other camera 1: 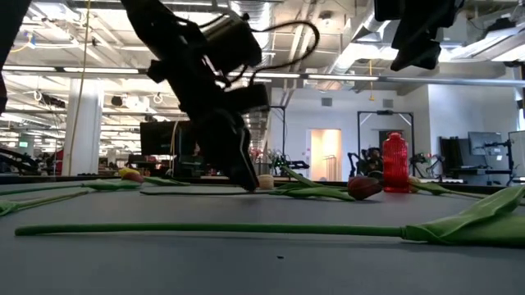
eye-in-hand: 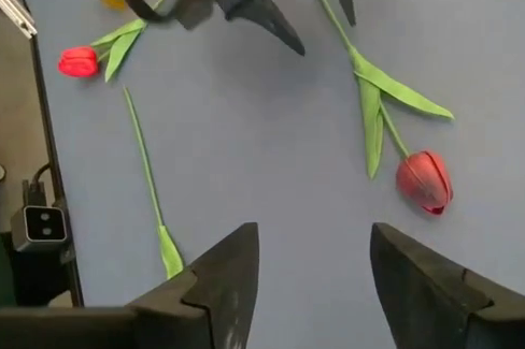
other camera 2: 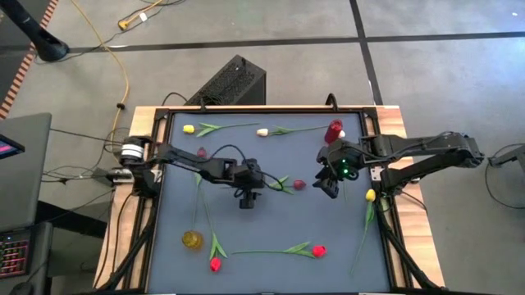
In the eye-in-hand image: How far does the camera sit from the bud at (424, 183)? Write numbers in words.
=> Ten inches
